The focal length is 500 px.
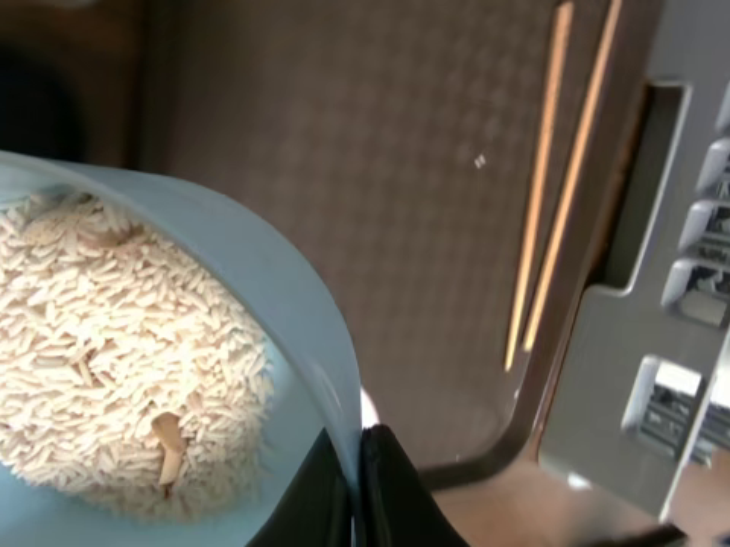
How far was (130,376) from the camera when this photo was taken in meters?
0.113

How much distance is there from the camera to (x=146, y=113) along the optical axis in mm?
206

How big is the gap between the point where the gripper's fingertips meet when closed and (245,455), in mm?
39

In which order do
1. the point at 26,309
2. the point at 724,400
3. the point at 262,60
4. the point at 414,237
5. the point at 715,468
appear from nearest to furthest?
the point at 26,309 → the point at 262,60 → the point at 414,237 → the point at 724,400 → the point at 715,468

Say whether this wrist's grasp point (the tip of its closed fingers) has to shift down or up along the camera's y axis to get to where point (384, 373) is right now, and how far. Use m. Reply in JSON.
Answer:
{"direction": "down", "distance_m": 0.028}

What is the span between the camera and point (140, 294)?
4.21 inches

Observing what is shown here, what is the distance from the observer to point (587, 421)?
0.384 meters

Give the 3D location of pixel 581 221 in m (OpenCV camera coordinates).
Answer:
(0.155, -0.038, 0.358)

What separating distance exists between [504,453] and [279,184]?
28.0 centimetres

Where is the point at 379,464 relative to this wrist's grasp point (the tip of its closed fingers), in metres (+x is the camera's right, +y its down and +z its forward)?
(0.006, -0.005, -0.020)

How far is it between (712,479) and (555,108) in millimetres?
574

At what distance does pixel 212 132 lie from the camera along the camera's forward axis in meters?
0.221

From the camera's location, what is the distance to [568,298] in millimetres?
373

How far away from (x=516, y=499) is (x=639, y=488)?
4.18 inches

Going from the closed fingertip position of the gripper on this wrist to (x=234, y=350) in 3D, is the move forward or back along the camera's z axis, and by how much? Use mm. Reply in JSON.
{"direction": "forward", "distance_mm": 22}

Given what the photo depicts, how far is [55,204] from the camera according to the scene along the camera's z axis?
99mm

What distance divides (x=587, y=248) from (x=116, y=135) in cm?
32.0

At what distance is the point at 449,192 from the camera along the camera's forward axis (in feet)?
0.975

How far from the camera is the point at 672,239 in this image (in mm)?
338

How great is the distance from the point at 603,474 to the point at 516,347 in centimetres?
12.0

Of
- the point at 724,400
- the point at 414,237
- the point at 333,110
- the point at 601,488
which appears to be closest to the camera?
the point at 333,110

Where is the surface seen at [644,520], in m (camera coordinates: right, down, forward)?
(0.315, 0.279, 0.561)

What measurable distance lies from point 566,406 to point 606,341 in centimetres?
6.4

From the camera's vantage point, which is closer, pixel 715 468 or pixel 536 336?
pixel 536 336

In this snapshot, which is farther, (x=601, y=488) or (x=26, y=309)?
(x=601, y=488)

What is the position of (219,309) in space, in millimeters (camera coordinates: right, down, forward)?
(-34, 8, 113)

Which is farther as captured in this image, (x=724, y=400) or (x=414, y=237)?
(x=724, y=400)
